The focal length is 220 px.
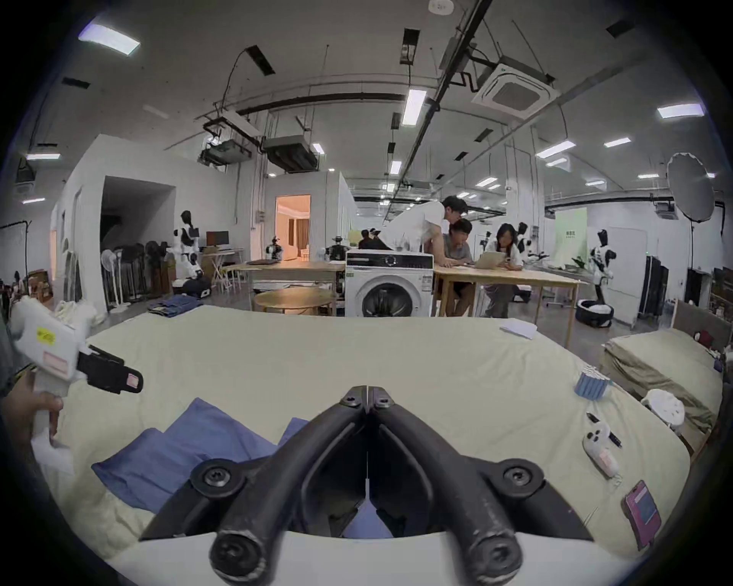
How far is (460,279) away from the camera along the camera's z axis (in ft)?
4.547

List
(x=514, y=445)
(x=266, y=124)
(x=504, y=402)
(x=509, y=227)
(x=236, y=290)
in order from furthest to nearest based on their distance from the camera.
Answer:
(x=266, y=124)
(x=236, y=290)
(x=509, y=227)
(x=504, y=402)
(x=514, y=445)

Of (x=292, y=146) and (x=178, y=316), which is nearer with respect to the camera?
(x=178, y=316)

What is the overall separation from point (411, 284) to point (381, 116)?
677.9 centimetres

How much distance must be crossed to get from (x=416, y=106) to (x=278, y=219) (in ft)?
17.064

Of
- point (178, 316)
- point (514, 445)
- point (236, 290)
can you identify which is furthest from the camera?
point (236, 290)

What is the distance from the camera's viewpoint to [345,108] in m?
4.910

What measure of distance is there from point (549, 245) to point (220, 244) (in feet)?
29.397

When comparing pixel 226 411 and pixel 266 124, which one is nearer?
pixel 226 411

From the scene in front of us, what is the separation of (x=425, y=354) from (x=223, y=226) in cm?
627.9

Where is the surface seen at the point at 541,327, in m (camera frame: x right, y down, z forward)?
(2.315, 0.461, 2.248)

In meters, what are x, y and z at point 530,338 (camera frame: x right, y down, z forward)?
(0.663, 0.183, 0.706)

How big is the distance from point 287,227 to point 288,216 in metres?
0.365

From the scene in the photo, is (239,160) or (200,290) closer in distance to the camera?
(200,290)

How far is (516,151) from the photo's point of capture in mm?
4560

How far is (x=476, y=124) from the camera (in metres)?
4.991

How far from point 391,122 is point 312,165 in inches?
121.79

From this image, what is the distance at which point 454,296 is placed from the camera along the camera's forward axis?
2.157 m

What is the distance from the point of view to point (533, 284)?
4.543ft

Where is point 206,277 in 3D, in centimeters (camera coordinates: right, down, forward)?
(-281.2, -28.2, 315.4)

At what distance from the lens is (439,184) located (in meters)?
8.213

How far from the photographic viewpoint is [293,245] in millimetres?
6520

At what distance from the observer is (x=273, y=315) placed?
37.43 inches
